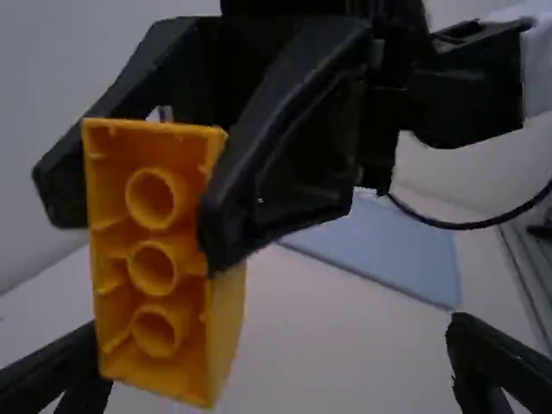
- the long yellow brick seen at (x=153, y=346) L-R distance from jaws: left 29 mm
